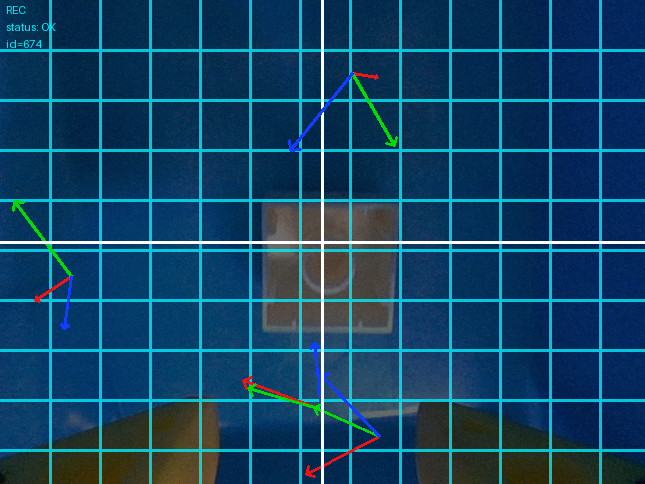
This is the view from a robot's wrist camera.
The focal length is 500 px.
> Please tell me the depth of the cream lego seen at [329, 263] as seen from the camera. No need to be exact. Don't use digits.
twelve centimetres
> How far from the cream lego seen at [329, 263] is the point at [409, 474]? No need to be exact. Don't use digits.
eight centimetres
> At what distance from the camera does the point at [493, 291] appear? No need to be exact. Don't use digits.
fourteen centimetres
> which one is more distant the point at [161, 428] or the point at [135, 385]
the point at [135, 385]
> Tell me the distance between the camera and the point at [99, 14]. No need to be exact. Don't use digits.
twelve centimetres
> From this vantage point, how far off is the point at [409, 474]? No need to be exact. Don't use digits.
sixteen centimetres
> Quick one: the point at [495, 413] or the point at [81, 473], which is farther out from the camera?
the point at [495, 413]
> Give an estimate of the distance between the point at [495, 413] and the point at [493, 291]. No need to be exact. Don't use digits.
four centimetres
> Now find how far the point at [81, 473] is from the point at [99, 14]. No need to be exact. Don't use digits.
eleven centimetres
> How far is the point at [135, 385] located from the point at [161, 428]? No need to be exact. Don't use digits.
eight centimetres
